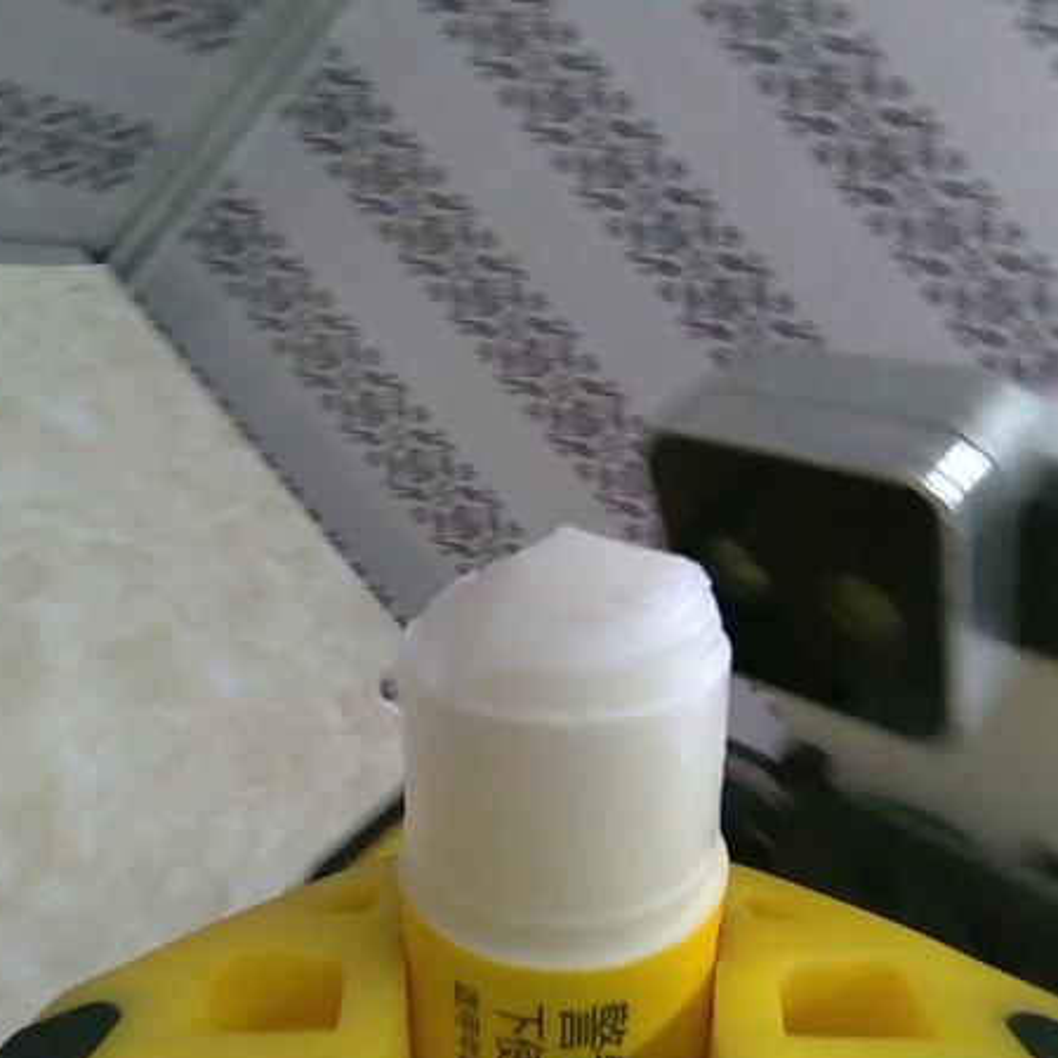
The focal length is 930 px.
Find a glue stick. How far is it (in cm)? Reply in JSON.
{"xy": [564, 672], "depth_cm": 5.9}
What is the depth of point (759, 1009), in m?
0.065
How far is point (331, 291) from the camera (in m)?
0.737
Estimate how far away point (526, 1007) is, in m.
0.063
